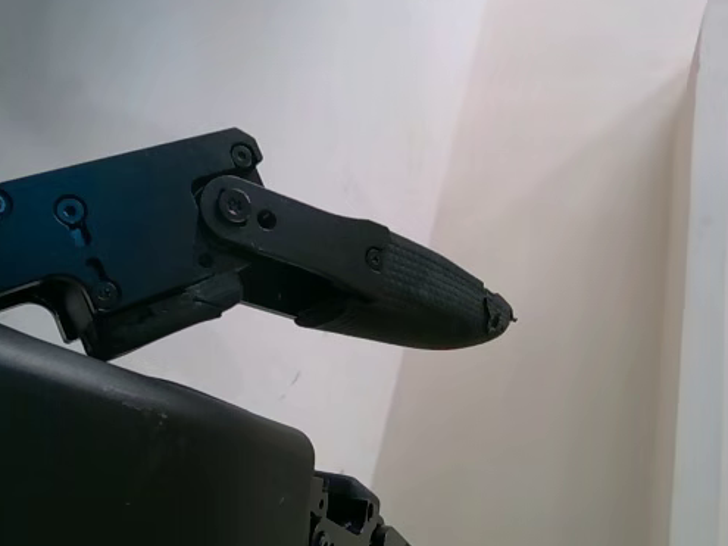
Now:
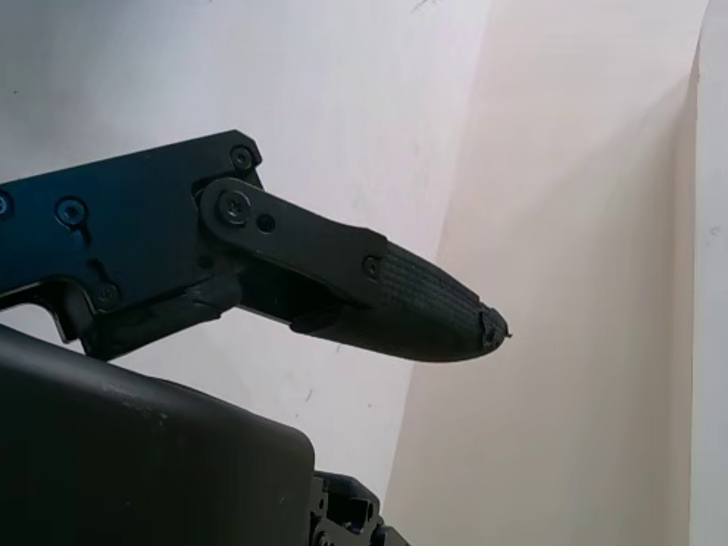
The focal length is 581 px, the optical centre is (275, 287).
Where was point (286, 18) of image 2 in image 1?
[279, 0]
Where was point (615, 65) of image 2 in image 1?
[614, 54]
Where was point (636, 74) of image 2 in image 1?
[634, 63]
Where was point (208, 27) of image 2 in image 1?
[199, 7]
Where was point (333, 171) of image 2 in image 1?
[325, 156]
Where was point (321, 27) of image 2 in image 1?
[315, 10]
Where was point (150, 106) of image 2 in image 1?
[139, 87]
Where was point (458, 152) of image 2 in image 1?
[454, 139]
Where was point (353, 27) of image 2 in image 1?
[349, 10]
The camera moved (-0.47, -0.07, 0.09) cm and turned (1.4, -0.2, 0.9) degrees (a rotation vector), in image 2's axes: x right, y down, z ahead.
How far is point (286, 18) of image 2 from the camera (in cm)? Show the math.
In image 1: (279, 0)
Lens distortion: small
Without the rotation = (279, 0) rotated by (-1.4, 0.2, -0.9) degrees = (277, 17)
Shift in x = 277 − 286 = -9 px, too small to triangulate
Estimated depth ≈ 29.7 cm
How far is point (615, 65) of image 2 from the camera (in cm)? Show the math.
In image 1: (614, 54)
Lens distortion: small
Without the rotation = (614, 54) rotated by (-1.4, 0.2, -0.9) degrees = (610, 65)
Shift in x = 610 − 615 = -5 px, too small to triangulate
Estimated depth ≈ 51.1 cm
